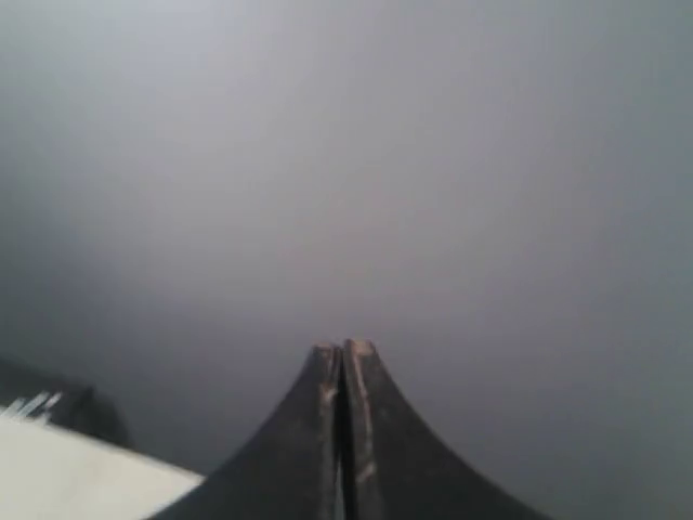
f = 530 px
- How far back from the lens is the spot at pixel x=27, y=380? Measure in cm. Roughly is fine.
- 114 centimetres
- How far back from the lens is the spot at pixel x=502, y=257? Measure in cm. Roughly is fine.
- 83 centimetres
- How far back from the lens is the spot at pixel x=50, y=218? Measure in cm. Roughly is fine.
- 104 centimetres
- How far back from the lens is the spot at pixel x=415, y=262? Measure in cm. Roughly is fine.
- 88 centimetres
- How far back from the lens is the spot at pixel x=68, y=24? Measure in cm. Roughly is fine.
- 91 centimetres
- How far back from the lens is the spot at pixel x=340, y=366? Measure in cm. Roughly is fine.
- 10 centimetres
